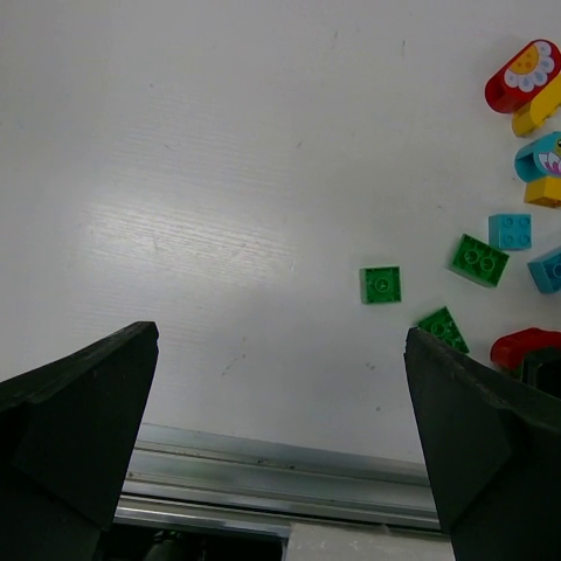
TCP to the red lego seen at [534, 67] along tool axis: 324 millimetres
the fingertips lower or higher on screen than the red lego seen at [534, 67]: lower
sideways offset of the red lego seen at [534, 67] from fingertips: 214 millimetres to the right
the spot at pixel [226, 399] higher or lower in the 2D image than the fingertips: lower
